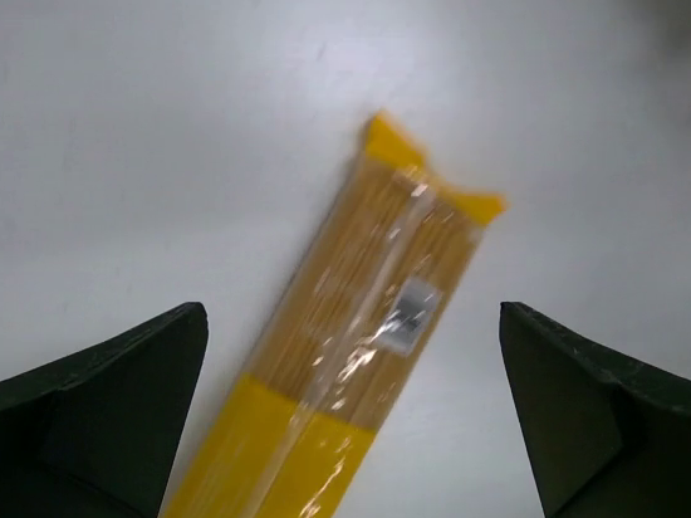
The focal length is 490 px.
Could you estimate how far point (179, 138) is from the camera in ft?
0.81

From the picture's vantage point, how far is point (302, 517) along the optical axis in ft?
0.86

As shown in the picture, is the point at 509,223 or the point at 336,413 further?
the point at 509,223

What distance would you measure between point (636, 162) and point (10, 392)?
0.35 meters

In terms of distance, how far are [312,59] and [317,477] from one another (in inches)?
8.66

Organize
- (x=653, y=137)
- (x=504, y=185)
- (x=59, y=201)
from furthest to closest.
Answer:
(x=653, y=137) > (x=504, y=185) > (x=59, y=201)

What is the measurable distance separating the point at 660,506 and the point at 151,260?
0.24 m

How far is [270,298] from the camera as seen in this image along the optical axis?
0.27m

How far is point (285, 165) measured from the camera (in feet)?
0.86

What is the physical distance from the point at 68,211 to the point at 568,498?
0.787 ft

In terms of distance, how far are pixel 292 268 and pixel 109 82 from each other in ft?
0.41

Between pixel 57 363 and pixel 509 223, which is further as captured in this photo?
pixel 509 223

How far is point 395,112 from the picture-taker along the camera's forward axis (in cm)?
27.2

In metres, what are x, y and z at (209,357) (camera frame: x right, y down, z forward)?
(-0.072, 0.052, 0.264)

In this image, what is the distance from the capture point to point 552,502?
0.349ft

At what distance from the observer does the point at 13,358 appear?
0.796 ft

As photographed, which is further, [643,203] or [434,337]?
[643,203]

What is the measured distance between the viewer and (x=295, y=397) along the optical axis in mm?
251

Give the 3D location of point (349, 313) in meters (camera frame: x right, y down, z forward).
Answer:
(0.002, 0.028, 0.253)

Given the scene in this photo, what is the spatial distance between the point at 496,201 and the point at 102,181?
0.696 ft

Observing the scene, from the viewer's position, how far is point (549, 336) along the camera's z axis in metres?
0.11

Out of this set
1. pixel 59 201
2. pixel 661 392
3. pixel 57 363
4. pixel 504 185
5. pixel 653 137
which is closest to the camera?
pixel 661 392

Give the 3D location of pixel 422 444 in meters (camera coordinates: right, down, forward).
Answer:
(0.047, 0.114, 0.299)
